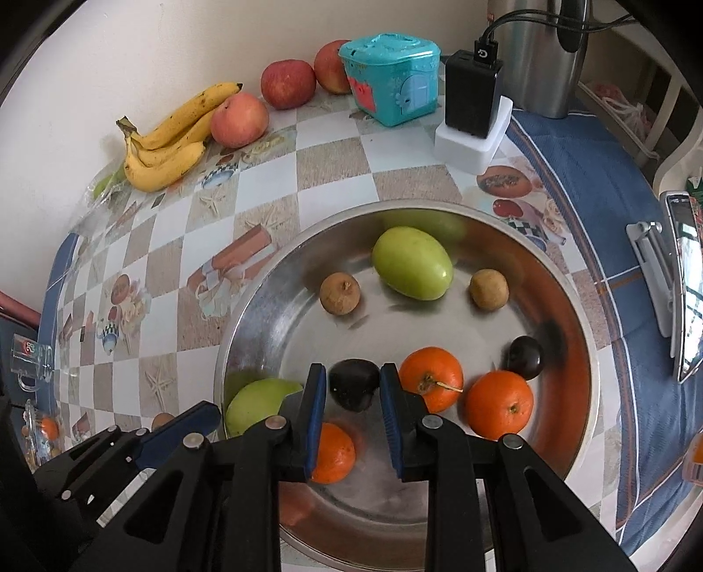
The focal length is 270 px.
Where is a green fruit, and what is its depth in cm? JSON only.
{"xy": [408, 259], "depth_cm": 14.4}
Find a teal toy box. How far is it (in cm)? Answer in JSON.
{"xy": [384, 74], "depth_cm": 16.8}
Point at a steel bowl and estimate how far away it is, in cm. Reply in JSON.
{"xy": [367, 521], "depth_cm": 13.0}
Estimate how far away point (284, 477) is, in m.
0.066
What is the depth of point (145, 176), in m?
0.266
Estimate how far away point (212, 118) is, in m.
0.233
